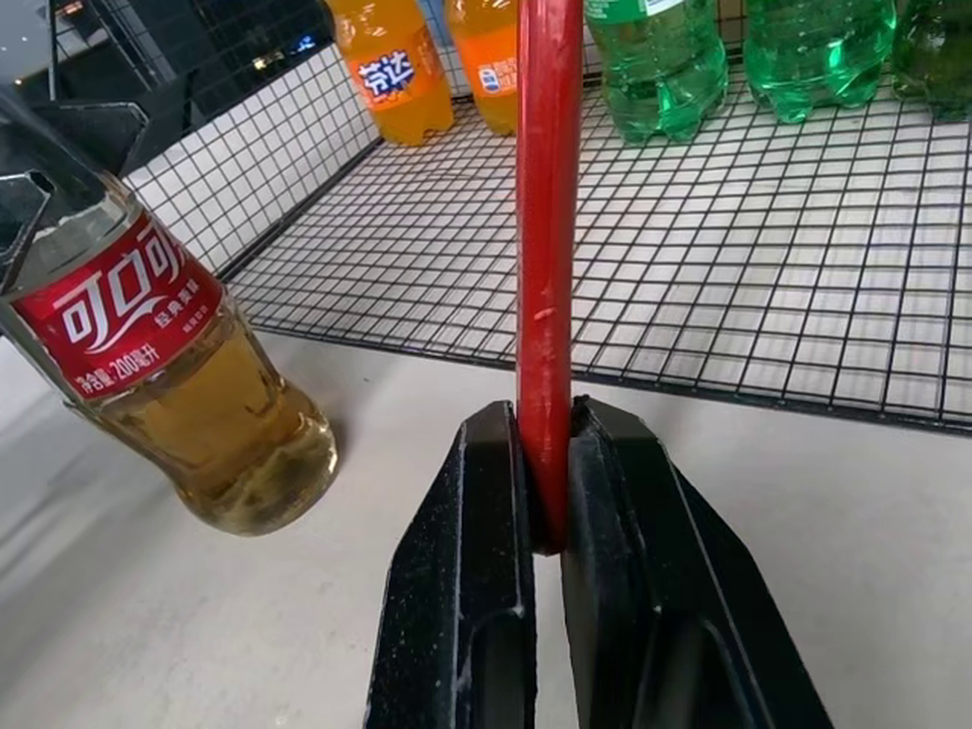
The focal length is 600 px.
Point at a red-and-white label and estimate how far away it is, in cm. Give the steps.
Location: (116, 319)
Edges: (53, 359), (195, 261)
Size in the image = sqrt((195 - 53)**2 + (359 - 261)**2) = 173 px
Actual size ~ 4.7 cm
Distance = focal length * actual size / size in the image = 600 * 4.7 / 173 = 16.3 cm
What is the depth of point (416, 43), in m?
0.397
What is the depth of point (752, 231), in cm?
23.6
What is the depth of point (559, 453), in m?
0.080
